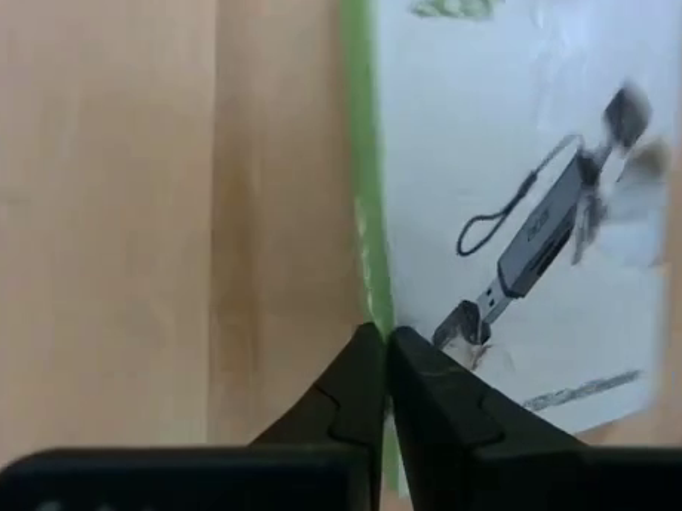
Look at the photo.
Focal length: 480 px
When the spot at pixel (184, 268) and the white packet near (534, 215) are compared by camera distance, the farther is the white packet near (534, 215).
